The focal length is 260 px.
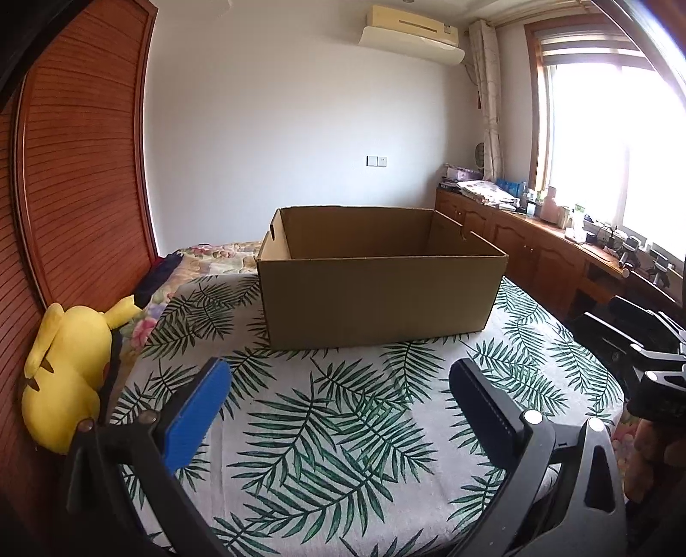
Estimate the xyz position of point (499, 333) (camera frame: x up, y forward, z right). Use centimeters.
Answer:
(-7.4, 34.3, 23.9)

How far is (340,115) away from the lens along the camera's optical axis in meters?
1.735

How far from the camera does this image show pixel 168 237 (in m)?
1.903

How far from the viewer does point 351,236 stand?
0.487 m

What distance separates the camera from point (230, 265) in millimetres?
1089

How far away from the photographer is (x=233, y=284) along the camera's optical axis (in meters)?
0.449

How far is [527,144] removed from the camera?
1402mm

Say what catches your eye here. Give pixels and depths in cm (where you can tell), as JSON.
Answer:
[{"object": "open brown cardboard box", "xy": [377, 295], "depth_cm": 28.4}, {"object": "palm-leaf cloth", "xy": [334, 428], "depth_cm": 22.0}, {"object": "yellow plush toy", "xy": [68, 377]}, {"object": "wooden wardrobe", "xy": [77, 171]}]

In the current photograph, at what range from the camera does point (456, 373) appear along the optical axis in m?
0.101

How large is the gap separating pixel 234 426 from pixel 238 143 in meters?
2.029

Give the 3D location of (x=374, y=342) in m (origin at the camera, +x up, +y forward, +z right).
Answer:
(-0.071, 0.322, 0.041)

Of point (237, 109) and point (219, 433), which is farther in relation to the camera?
point (237, 109)

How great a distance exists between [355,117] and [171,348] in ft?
6.722

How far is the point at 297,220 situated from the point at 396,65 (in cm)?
207.2

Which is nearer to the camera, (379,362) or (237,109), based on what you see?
(379,362)

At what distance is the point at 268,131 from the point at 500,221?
177.0 centimetres

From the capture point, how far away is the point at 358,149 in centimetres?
189.6
